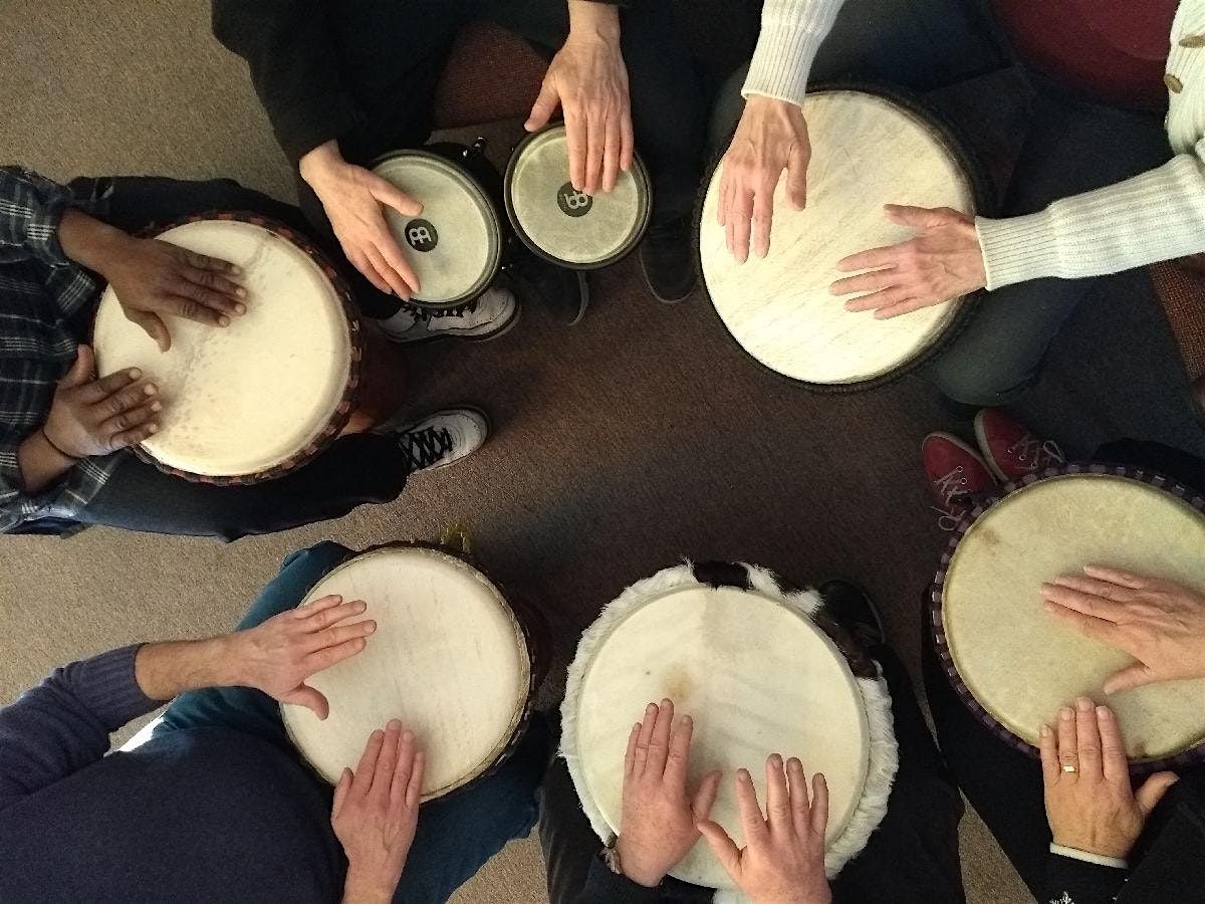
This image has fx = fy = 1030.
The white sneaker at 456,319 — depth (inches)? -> 65.9 inches
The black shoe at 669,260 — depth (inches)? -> 64.9 inches
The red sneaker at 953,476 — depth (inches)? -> 62.7 inches
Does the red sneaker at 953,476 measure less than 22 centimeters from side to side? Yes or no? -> Yes
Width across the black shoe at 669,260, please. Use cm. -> 8.5 centimeters
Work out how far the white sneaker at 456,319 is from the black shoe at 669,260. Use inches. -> 14.1 inches
